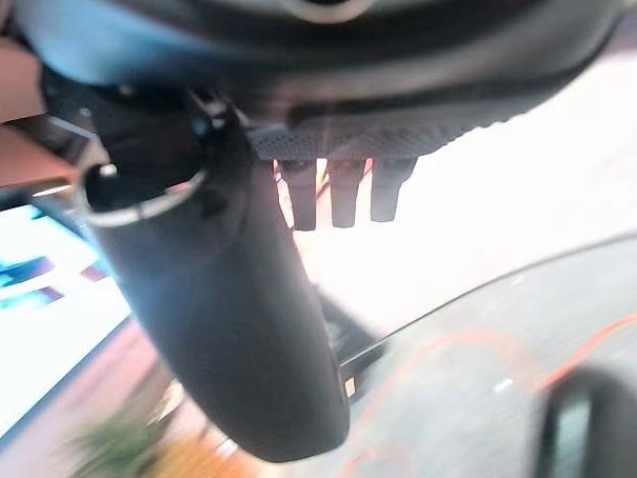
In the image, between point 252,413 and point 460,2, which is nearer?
point 460,2

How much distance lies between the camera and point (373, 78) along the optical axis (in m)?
0.05

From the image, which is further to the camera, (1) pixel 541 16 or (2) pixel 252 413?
(2) pixel 252 413

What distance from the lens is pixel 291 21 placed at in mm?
41

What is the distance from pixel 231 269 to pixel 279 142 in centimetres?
2.8

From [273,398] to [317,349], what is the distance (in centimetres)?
1.5

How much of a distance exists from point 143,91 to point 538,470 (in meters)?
0.26

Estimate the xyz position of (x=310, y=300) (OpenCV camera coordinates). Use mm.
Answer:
(-2, 15, 76)

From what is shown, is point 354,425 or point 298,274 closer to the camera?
point 298,274

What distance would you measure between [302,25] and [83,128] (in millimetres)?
38

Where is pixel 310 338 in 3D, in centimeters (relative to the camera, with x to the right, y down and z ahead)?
(-0.2, 2.4, 7.7)

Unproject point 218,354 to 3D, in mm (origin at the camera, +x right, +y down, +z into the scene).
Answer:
(-21, 25, 67)

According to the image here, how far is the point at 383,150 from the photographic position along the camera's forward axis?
0.07 m

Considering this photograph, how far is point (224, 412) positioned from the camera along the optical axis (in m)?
0.07

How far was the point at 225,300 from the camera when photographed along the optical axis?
0.06m

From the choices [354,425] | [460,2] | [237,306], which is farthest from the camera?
[354,425]

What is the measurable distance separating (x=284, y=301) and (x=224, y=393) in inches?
1.04

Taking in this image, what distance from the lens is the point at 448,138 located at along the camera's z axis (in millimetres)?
69

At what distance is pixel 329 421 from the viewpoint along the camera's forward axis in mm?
89

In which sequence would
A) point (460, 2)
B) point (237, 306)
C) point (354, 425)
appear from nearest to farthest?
point (460, 2) < point (237, 306) < point (354, 425)

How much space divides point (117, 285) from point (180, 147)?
29mm

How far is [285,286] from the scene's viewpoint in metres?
0.07

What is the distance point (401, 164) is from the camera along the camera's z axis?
9.9 cm
